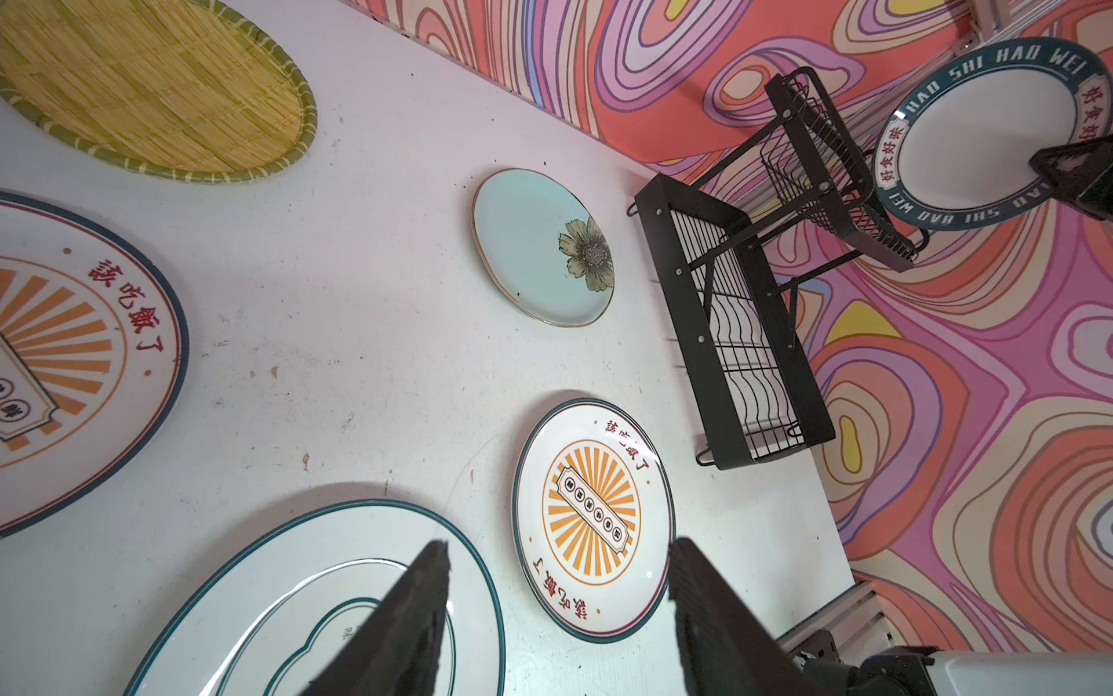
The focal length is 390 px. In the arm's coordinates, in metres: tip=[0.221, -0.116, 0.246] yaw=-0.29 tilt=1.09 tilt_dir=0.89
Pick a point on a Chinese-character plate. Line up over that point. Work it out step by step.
Chinese-character plate: pixel (593, 499)
Spot straight below the gripper: (354, 566)
Gap right in the image ≈ 0.207 m
Gap up in the image ≈ 0.054 m
Image right, in the arm's axes = (cos(yaw), sin(yaw)) = (cos(-0.29), sin(-0.29)) = (0.958, -0.286)
Image up, in the arm's axes = (-sin(yaw), cos(yaw)) = (0.286, 0.958)
Move = gap right * image right + gap up * image up = 0.207 * (0.958, -0.286) + 0.054 * (0.286, 0.958) = (0.214, -0.007) m
Goal = tip + move = (0.221, -0.116) + (0.214, -0.007) = (0.435, -0.123) m
Distance to move = sqrt(0.214^2 + (-0.007)^2) = 0.214 m
Lined up before moving (within 0.02 m)? 0.214 >= 0.02, so no
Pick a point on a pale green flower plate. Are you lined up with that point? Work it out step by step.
Pale green flower plate: pixel (539, 238)
Spot straight below the gripper: (354, 566)
Gap right in the image ≈ 0.135 m
Gap up in the image ≈ 0.335 m
Image right, in the arm's axes = (cos(yaw), sin(yaw)) = (cos(-0.29), sin(-0.29)) = (0.958, -0.286)
Image up, in the arm's axes = (-sin(yaw), cos(yaw)) = (0.286, 0.958)
Move = gap right * image right + gap up * image up = 0.135 * (0.958, -0.286) + 0.335 * (0.286, 0.958) = (0.225, 0.282) m
Goal = tip + move = (0.221, -0.116) + (0.225, 0.282) = (0.446, 0.166) m
Distance to move = sqrt(0.225^2 + 0.282^2) = 0.361 m
Lined up (within 0.02 m)? 0.361 >= 0.02, so no
